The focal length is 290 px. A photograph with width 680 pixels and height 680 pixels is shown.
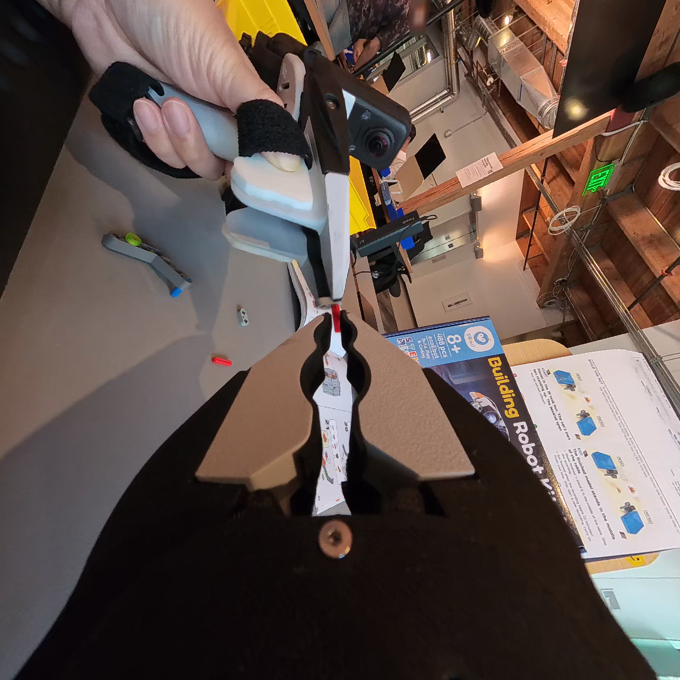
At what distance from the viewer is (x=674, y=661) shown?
2819 millimetres

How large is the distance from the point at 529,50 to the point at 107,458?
6.430 m

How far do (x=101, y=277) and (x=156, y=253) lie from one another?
38 millimetres

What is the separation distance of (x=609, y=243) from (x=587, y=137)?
2290mm

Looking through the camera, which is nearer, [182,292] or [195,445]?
[195,445]

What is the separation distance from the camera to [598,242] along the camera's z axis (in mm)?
4644

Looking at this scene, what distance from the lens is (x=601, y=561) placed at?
0.395m

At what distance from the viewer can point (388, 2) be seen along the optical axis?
1.987 m

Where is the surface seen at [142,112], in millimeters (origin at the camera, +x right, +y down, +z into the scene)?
(-96, -110, 138)

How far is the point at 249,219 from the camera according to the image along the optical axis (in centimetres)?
17.0

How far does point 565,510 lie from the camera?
0.373 m

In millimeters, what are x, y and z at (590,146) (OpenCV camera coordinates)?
(2828, -2184, 3225)

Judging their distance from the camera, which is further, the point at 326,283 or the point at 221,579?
the point at 326,283

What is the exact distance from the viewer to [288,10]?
1.290 ft

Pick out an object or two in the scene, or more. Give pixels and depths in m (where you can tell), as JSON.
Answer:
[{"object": "green stud", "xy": [132, 239], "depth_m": 0.170}, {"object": "blue box", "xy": [478, 386], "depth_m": 0.416}, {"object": "small red pin", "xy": [335, 317]}, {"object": "open instruction sheet", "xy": [333, 404], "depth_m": 0.357}, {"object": "small grey two-hole link", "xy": [243, 316], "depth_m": 0.254}]

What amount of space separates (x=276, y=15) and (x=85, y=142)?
1.312ft

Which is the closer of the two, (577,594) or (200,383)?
(577,594)

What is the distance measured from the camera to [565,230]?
4.252m
